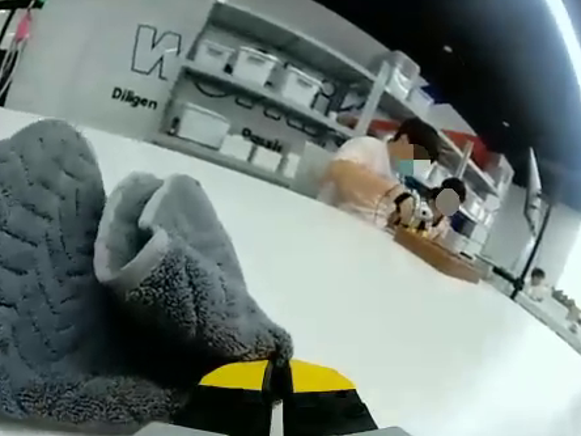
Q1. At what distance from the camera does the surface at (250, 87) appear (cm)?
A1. 179.8 cm

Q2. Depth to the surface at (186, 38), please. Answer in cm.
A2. 203.3 cm

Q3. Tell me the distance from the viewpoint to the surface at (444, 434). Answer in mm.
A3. 120 mm

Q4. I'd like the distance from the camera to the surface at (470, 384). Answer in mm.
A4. 190 mm

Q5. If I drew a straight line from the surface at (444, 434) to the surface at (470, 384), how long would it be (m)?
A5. 0.102 m

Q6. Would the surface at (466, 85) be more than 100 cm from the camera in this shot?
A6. yes

